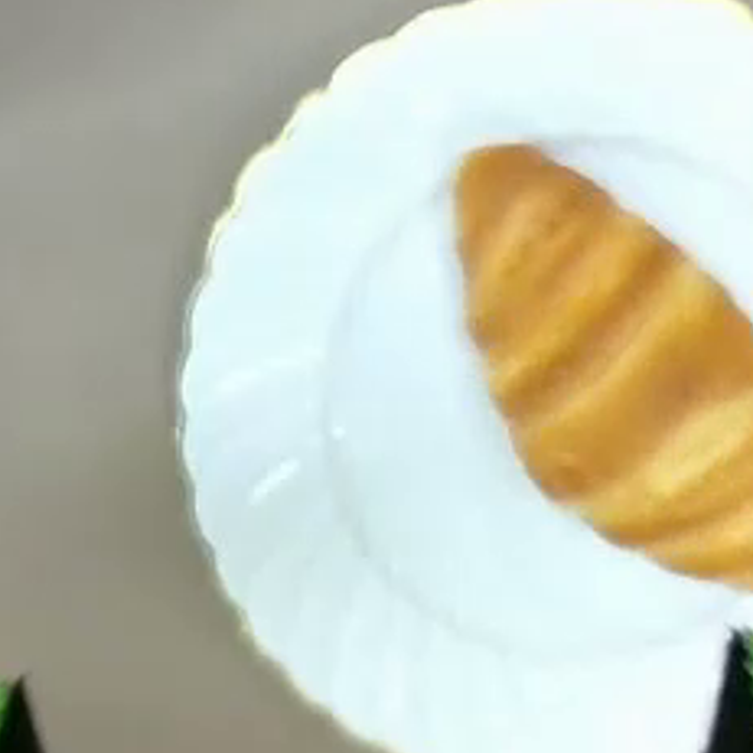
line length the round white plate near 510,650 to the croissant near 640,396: 9.4 cm
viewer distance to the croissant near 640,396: 27.6 cm
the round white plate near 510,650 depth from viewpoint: 32.9 cm
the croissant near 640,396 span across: 6.6 cm
